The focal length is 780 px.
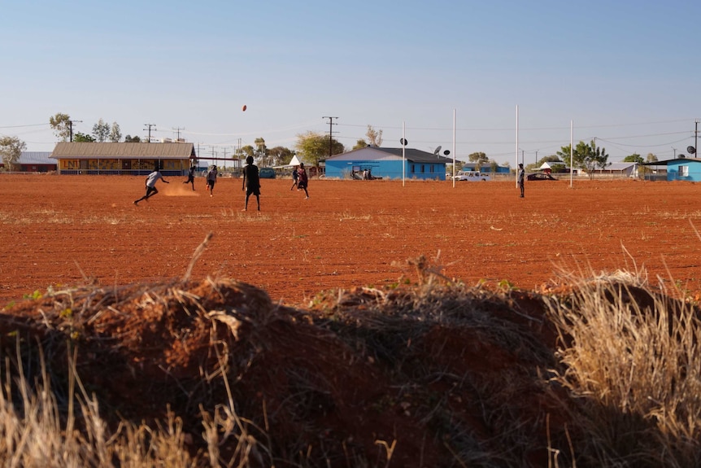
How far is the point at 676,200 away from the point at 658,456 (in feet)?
114

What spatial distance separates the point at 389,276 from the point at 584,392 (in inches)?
265

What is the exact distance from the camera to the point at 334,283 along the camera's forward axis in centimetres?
1108

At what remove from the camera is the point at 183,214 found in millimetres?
24719

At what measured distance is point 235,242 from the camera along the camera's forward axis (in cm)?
1648

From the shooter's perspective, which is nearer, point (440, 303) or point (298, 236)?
point (440, 303)

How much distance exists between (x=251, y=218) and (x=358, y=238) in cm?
640

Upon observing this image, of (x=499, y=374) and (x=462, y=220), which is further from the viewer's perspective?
(x=462, y=220)

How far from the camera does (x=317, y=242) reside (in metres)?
16.7

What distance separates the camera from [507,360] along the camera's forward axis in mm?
5324

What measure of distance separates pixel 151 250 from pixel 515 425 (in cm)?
1116

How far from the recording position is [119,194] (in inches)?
1596

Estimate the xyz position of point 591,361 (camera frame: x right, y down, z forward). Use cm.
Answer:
(163, 86, 525)

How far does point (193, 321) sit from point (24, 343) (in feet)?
3.07

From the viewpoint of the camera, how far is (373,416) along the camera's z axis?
459cm

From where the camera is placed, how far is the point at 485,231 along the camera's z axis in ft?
64.0

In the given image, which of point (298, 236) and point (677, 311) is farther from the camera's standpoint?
point (298, 236)

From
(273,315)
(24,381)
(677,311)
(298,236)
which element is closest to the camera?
(24,381)

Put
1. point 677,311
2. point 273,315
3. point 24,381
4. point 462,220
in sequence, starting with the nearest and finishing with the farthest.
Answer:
point 24,381 → point 273,315 → point 677,311 → point 462,220

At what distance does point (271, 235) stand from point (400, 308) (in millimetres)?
12614

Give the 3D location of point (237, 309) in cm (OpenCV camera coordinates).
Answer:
(-67, 45, 463)

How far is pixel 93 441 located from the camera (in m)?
3.89

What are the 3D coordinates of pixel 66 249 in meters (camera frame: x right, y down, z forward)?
(-5.52, 0.30, 15.11)
